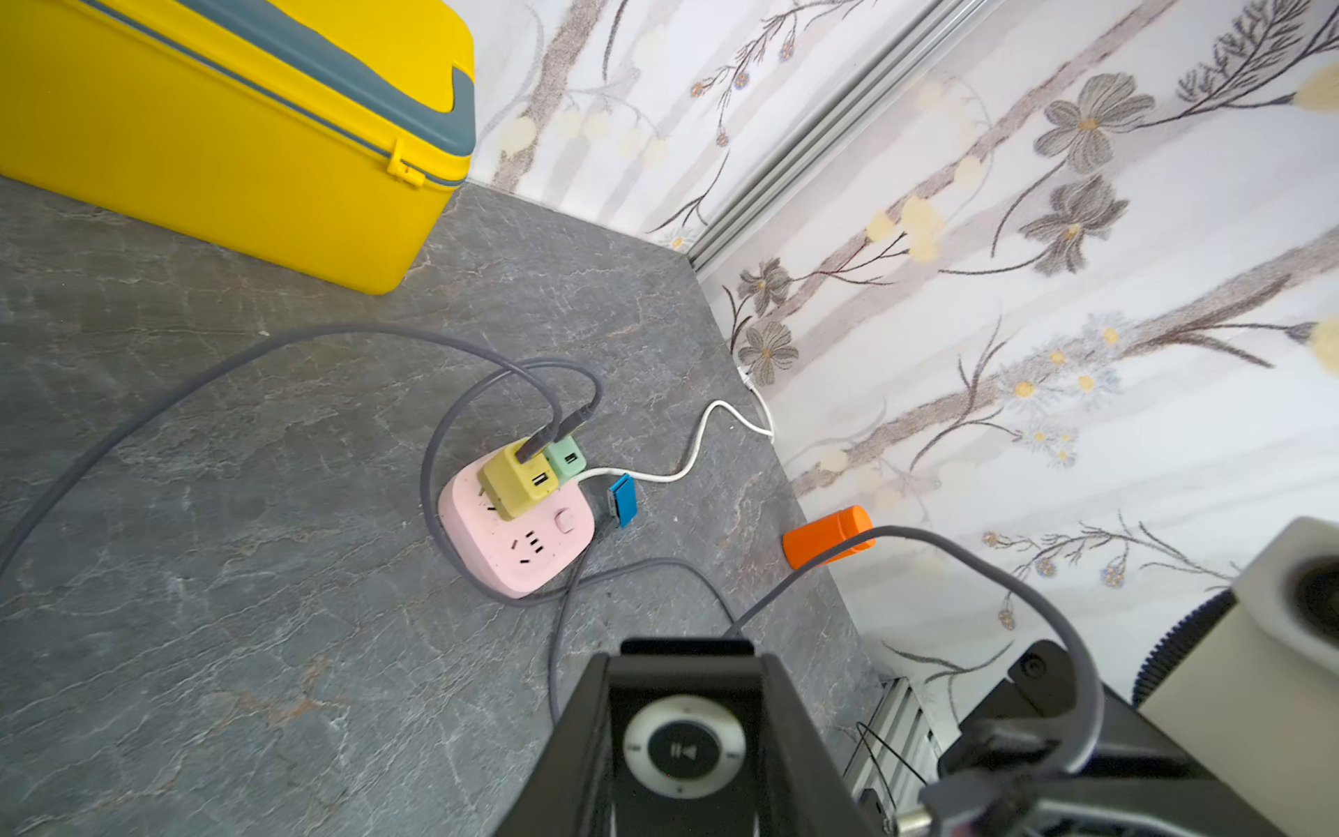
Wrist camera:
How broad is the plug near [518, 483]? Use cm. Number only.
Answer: 4.7
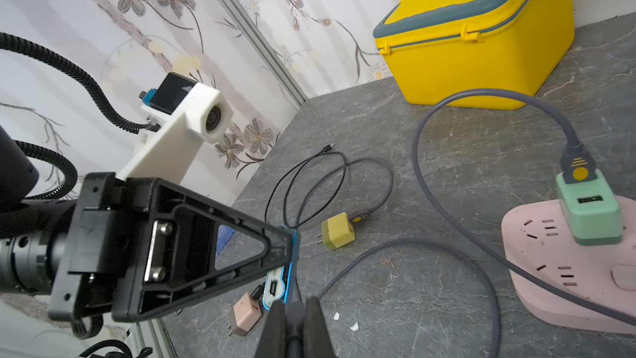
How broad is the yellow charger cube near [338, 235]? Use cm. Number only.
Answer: 4.8
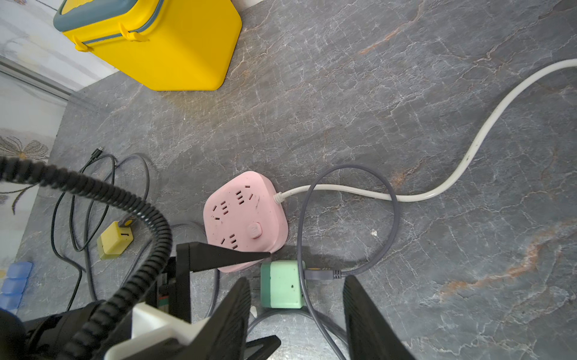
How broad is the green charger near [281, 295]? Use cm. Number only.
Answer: 4.2
